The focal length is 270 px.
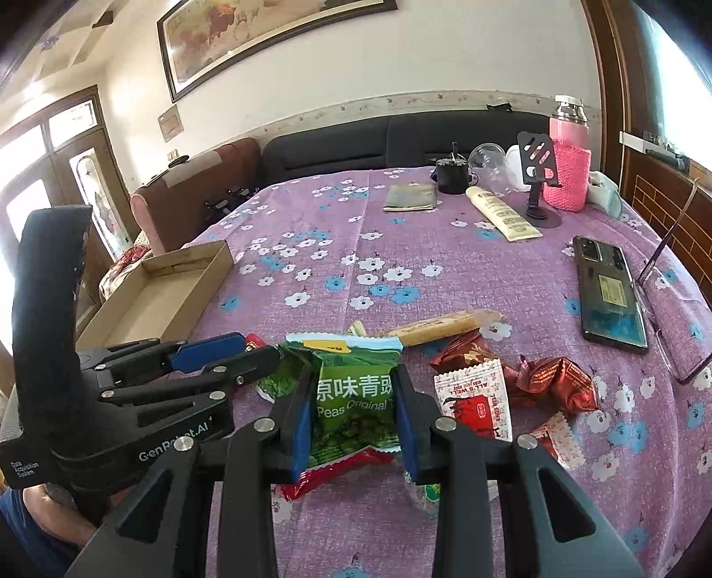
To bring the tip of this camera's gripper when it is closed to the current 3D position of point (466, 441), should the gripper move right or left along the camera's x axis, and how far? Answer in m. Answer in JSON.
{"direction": "right", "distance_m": 0.030}

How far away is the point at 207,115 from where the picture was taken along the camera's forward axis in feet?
5.123

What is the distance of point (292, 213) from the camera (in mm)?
483

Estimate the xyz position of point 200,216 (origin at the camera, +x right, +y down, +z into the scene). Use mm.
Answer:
(-852, -462, 1280)

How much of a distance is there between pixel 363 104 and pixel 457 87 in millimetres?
573

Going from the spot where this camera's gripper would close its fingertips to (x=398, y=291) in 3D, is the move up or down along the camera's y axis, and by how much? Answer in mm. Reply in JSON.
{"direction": "up", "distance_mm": 45}

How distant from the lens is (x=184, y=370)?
0.146 m

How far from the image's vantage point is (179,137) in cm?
172.9

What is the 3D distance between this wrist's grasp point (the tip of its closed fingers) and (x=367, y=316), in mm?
110

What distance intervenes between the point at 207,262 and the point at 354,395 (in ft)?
1.193

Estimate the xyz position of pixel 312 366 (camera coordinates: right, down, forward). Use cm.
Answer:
(-1.7, 2.6, 10.7)

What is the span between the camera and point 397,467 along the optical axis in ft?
0.443

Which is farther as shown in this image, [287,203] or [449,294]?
[287,203]

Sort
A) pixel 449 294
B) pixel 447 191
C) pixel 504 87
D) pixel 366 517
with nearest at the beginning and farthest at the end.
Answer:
pixel 366 517, pixel 449 294, pixel 447 191, pixel 504 87

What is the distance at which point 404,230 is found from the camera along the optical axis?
33.8 centimetres

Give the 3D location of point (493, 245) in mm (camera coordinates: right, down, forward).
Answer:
(155, -62, 276)

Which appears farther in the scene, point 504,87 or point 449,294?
point 504,87

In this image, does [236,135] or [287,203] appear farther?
[236,135]

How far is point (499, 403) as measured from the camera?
0.118m

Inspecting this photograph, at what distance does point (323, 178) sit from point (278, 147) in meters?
1.118

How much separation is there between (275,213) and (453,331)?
1.463 feet

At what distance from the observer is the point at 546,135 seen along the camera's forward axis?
26.0 cm

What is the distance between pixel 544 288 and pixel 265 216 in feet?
1.606

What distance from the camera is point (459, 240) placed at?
0.296 meters

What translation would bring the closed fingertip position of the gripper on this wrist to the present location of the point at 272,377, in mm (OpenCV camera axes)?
(-57, 15, 44)

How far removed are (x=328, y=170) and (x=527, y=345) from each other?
58.32 inches

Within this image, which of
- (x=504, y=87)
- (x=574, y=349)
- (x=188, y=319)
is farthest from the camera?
(x=504, y=87)
